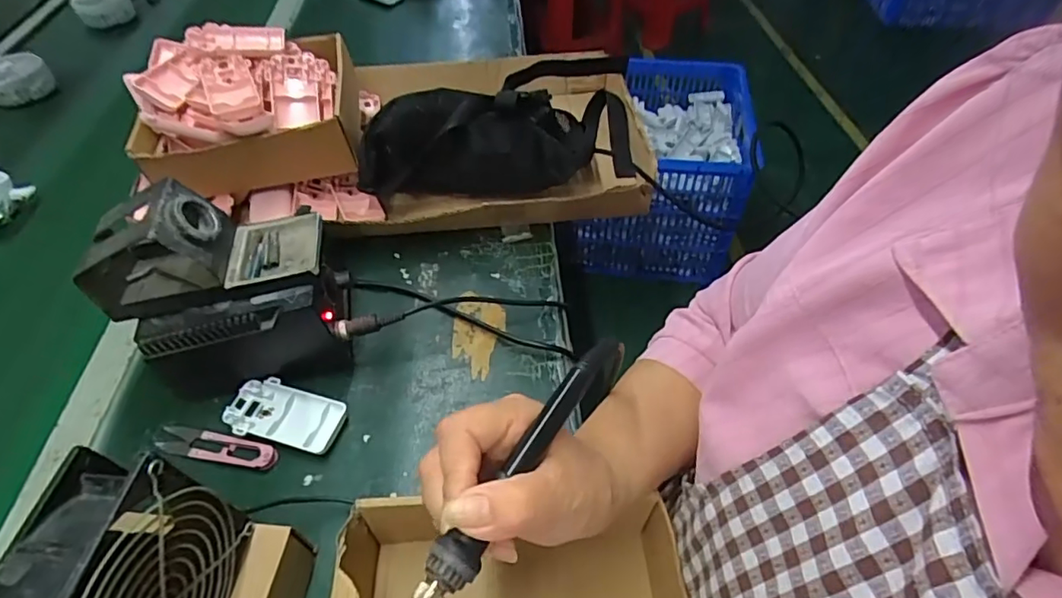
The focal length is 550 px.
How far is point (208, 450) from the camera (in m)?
0.442
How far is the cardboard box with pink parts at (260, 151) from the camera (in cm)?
60.1
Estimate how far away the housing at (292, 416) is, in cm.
46.1
